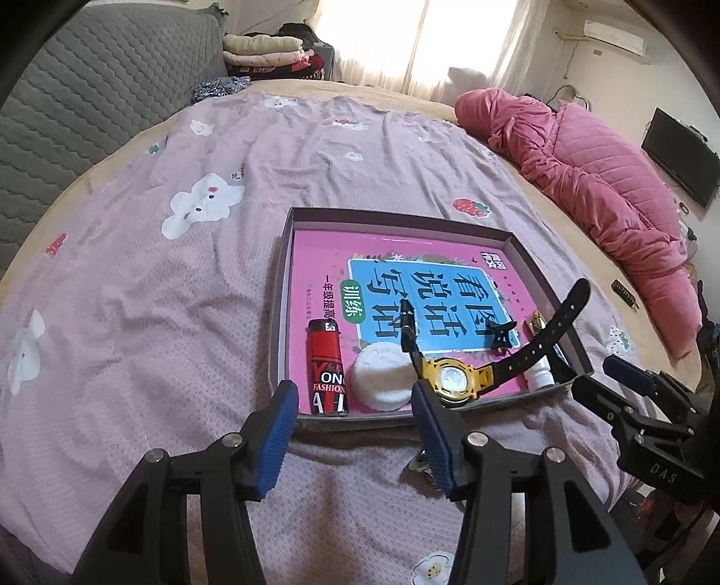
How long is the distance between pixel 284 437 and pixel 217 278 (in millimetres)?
193

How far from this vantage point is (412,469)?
17.4cm

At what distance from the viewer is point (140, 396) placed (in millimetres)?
157

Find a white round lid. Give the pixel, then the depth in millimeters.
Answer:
(382, 380), 183 millimeters

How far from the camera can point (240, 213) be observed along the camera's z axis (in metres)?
0.301

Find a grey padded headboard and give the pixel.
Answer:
[90, 89]

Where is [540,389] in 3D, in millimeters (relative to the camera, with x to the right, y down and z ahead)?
(148, 60, 181)

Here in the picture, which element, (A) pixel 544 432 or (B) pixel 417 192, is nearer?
(A) pixel 544 432

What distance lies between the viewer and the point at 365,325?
0.762ft

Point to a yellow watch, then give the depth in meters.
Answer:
(452, 380), 0.192 meters

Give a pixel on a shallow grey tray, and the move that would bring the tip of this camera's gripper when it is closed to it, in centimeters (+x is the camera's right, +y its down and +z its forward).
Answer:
[280, 315], offset (-5.9, -3.5, 7.8)

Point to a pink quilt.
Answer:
(598, 180)

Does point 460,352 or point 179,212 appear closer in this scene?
point 460,352

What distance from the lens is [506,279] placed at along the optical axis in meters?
0.308

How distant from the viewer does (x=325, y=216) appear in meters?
0.291

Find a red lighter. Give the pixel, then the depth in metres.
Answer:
(326,369), 0.189 metres

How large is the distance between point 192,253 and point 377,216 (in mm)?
208

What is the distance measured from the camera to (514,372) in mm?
169

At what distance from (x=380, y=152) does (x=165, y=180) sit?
0.393 m

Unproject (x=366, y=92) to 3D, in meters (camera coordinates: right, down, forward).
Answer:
(0.051, -1.131, 1.066)

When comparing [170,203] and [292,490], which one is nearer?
[292,490]

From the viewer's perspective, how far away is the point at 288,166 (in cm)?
39.6

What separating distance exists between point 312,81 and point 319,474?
1.704m
